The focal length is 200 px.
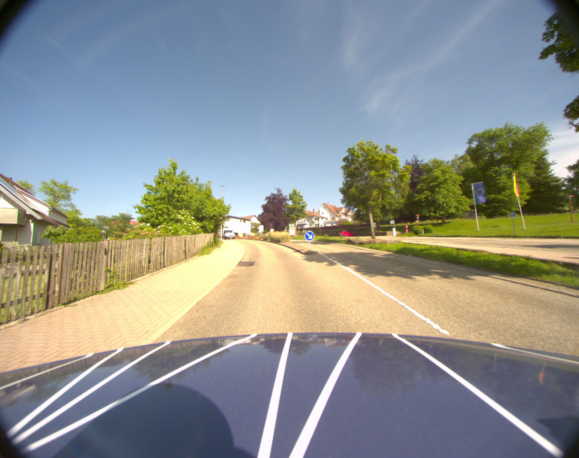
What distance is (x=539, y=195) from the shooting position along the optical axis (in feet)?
184

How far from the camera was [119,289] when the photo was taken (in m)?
5.43

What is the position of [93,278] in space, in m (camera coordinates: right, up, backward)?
(-4.61, -1.11, -4.76)

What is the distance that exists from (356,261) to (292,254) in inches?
180

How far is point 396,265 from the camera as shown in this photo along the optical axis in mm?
8753

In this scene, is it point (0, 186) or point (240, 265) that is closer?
point (240, 265)

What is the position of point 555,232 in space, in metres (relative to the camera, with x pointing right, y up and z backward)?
(27.64, -0.15, -21.20)

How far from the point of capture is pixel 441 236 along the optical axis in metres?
31.8

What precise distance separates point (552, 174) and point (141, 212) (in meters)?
93.6

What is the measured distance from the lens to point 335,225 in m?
73.3

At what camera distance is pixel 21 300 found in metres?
3.44

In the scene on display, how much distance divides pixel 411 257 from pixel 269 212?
2649 inches

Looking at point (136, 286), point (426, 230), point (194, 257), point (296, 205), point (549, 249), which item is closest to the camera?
point (136, 286)

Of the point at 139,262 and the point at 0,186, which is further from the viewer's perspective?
the point at 0,186

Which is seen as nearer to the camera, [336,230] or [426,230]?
[426,230]

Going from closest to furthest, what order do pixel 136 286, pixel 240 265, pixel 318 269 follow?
pixel 136 286 → pixel 318 269 → pixel 240 265

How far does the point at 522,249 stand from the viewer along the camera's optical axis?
13.5m

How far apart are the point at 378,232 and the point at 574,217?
92.8 feet

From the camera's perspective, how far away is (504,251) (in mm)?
11973

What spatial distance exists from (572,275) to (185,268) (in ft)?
41.7

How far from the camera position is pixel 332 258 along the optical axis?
11.2 metres

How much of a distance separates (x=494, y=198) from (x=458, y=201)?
15072 mm

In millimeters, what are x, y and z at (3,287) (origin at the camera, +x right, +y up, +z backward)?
(-4516, -878, -3191)
